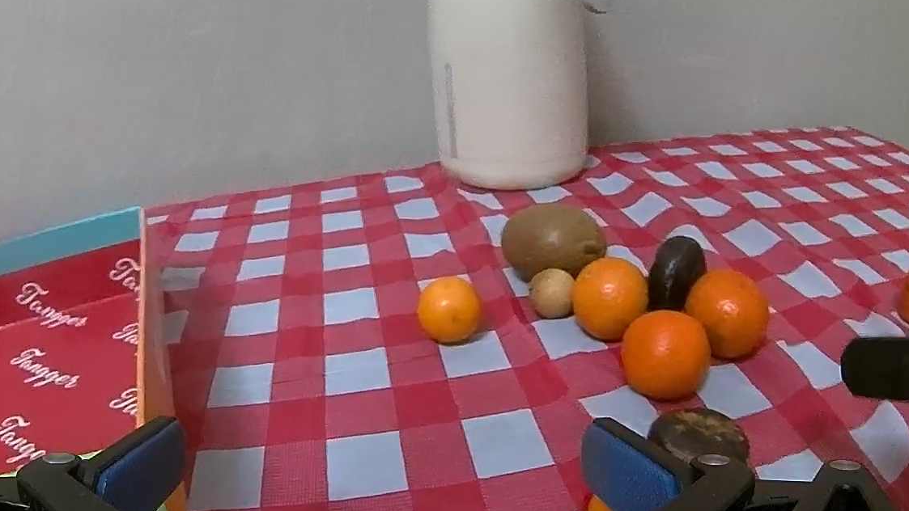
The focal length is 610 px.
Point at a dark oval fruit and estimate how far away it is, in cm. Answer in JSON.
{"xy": [545, 234], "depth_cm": 30.6}
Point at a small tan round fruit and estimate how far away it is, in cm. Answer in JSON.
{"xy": [550, 289], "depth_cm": 28.8}
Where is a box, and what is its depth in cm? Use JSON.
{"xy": [14, 351], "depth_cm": 31.3}
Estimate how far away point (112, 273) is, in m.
0.350
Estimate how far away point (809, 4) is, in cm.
52.7
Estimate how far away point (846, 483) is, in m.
0.073
